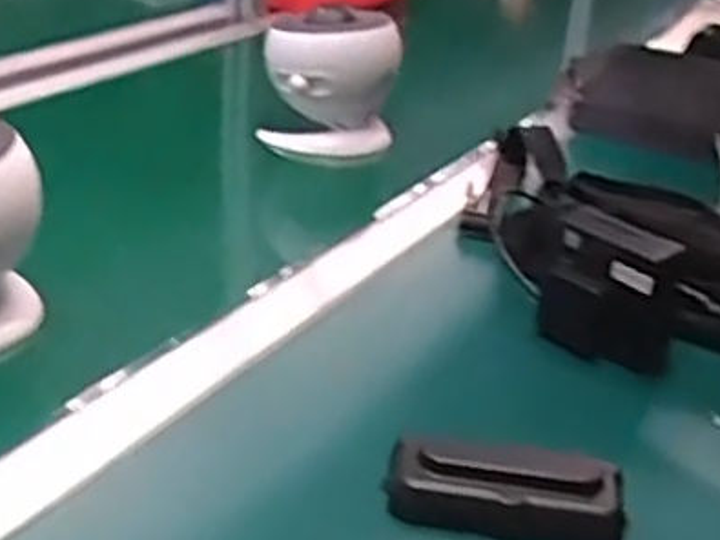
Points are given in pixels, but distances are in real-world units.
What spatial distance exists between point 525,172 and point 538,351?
0.281 metres

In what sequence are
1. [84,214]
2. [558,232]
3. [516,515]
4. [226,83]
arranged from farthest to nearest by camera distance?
[84,214], [226,83], [558,232], [516,515]

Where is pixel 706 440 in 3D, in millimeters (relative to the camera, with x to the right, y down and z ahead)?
(180, 89, 581)

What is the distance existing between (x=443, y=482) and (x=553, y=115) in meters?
0.616

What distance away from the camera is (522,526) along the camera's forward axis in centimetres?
49.3

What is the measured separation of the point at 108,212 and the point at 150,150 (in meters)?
0.146

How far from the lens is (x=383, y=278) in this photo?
26.68 inches

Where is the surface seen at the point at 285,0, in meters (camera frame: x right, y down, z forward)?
(-0.095, -0.343, 1.383)

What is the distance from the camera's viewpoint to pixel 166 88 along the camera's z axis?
142.0 centimetres

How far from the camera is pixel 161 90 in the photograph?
1.422m

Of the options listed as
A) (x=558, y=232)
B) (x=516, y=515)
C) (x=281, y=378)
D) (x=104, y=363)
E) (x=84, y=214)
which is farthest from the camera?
(x=104, y=363)

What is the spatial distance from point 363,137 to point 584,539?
1.742ft

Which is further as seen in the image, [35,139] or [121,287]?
[121,287]

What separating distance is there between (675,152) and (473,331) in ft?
1.351

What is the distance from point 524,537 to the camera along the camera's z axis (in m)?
0.495

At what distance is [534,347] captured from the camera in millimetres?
656

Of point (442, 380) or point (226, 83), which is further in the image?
point (226, 83)

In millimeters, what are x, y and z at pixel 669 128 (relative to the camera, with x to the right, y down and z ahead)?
(274, -125, 982)

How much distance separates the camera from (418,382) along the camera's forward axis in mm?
632

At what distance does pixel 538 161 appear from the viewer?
88.2cm

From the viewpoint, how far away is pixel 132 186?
1.579 meters

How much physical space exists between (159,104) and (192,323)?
47.3 cm

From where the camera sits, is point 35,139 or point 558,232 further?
point 35,139
